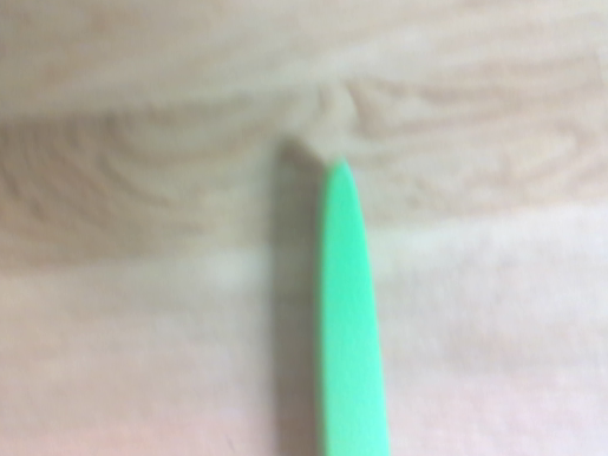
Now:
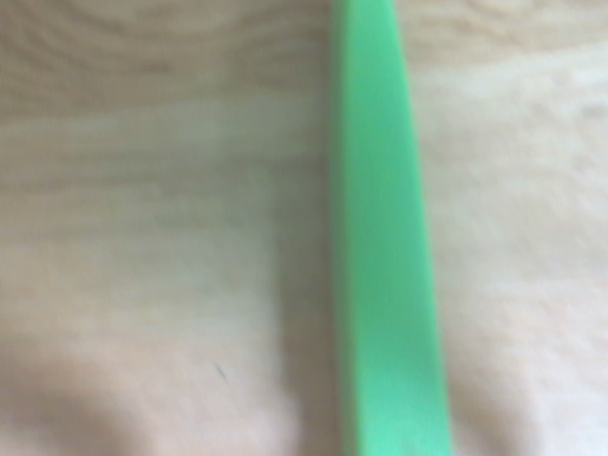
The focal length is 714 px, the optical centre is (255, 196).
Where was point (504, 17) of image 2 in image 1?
[442, 192]
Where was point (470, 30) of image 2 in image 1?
[418, 201]
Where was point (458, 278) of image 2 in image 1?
[410, 381]
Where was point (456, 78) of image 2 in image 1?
[408, 236]
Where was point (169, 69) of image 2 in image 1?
[201, 230]
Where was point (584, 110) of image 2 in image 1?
[500, 260]
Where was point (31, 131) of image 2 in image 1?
[101, 276]
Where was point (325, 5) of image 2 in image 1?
[313, 183]
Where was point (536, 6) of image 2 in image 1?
[465, 184]
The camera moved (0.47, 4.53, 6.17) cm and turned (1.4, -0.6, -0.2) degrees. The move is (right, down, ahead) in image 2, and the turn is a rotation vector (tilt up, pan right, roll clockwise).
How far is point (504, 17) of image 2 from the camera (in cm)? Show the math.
In image 1: (442, 192)
Lens distortion: small
With the camera's turn undone = (442, 192) rotated by (-1.4, 0.6, 0.2) degrees = (450, 210)
Parallax in y = 210 − 17 = 193 px
Pixels from centre = 210 − 196 = 14 px
Depth = (focal length × move down − pixels from centre × move ahead) / parallax = (714 × 4.53 − 14 × 6.17) / 193 = (3234.42 − 86.38) / 193 = 3148.04 / 193 = 16.3 cm
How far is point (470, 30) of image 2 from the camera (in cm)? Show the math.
In image 1: (418, 201)
Lens distortion: small
With the camera's turn undone = (418, 201) rotated by (-1.4, 0.6, 0.2) degrees = (426, 219)
Parallax in y = 219 − 30 = 189 px
Pixels from centre = 219 − 196 = 23 px
Depth = (focal length × move down − pixels from centre × move ahead) / parallax = (714 × 4.53 − 23 × 6.17) / 189 = (3234.42 − 141.91) / 189 = 3092.51 / 189 = 16.4 cm
